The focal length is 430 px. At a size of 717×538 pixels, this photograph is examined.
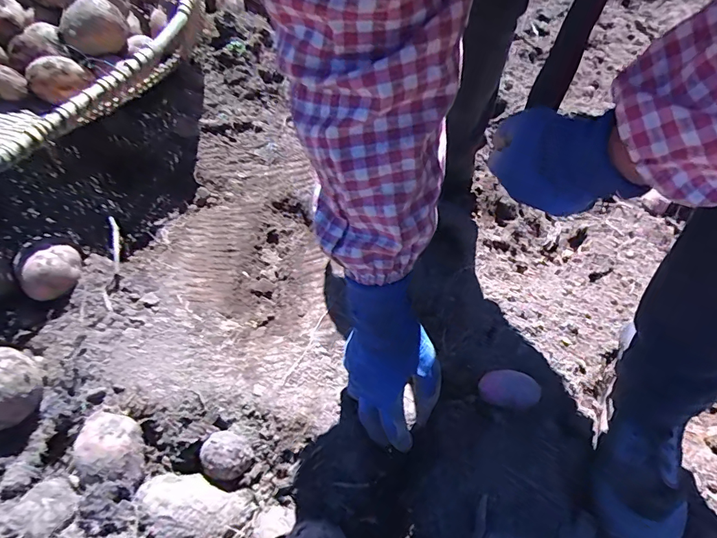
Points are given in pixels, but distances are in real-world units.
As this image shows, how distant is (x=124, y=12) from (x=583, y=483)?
1.023m

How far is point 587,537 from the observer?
0.416 meters

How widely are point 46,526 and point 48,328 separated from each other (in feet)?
0.722

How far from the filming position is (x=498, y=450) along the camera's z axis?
1.486 ft

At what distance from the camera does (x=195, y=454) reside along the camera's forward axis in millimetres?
475

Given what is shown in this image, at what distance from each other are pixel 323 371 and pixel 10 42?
752 mm

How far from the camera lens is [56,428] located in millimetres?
488

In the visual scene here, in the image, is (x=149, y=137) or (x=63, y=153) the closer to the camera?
(x=63, y=153)

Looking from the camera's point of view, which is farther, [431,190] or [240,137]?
[240,137]

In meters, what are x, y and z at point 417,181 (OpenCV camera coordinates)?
(0.041, -0.060, 0.296)

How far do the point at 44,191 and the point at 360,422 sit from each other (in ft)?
2.012

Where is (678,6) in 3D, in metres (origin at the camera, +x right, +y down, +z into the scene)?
(0.319, -0.262, 0.414)

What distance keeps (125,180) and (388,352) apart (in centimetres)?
65.0

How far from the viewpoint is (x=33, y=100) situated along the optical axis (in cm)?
73.3

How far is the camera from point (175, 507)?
0.422 m

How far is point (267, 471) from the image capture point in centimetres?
46.3

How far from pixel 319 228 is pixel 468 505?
1.009ft

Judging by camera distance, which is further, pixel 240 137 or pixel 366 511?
pixel 240 137

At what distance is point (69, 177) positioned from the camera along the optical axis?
74.3cm

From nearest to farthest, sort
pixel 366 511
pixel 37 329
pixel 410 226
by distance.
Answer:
pixel 410 226
pixel 366 511
pixel 37 329

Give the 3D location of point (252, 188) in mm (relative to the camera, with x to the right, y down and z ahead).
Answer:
(-190, -144, 796)

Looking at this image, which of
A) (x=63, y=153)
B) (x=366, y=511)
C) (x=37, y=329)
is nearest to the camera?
(x=366, y=511)

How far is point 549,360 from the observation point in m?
0.562
